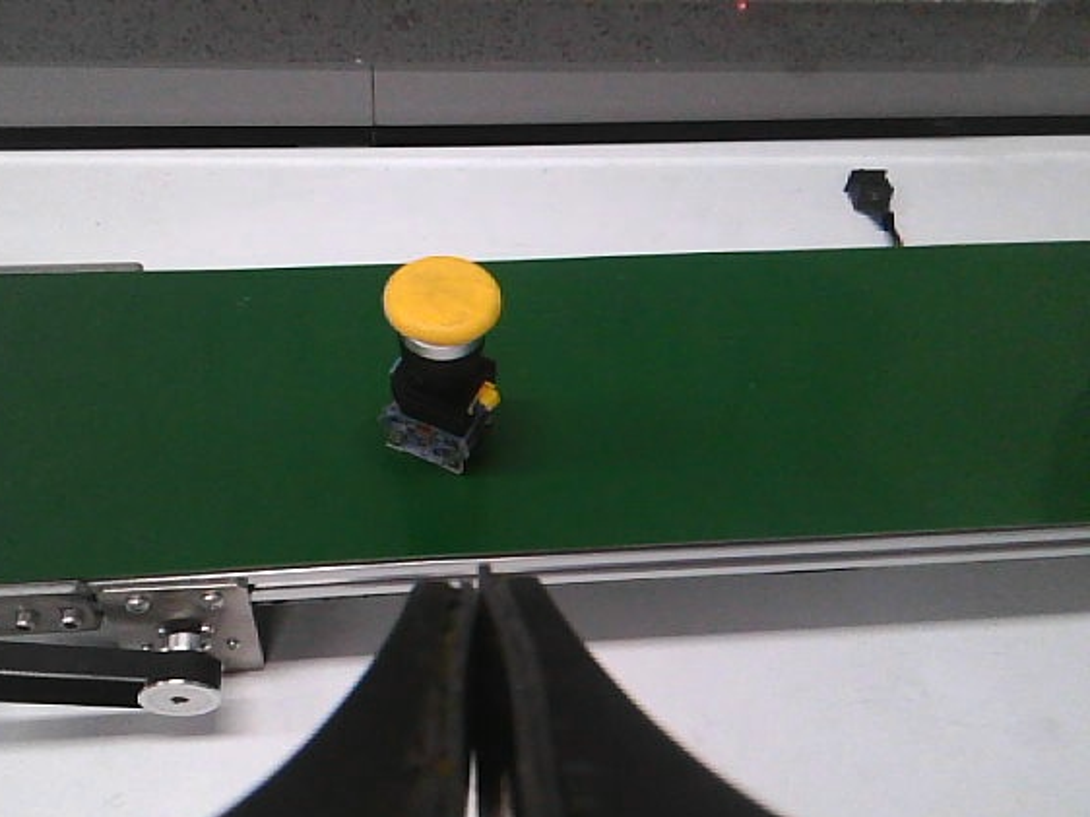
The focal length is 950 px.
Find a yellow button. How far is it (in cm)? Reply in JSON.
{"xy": [441, 299], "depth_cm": 29.4}
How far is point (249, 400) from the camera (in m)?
0.369
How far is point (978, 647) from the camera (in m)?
0.391
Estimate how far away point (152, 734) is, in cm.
35.7
